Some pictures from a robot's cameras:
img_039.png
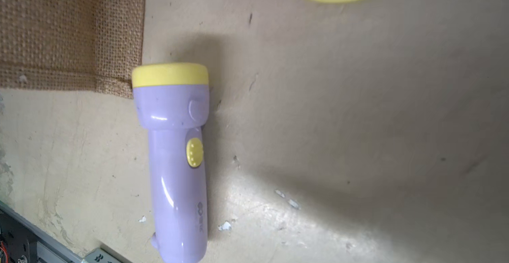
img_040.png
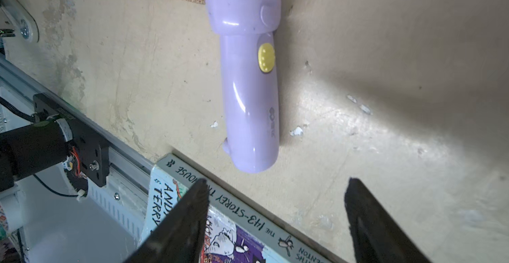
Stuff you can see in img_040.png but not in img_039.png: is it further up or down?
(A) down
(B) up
(A)
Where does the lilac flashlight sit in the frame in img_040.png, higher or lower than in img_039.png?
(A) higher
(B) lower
(A)
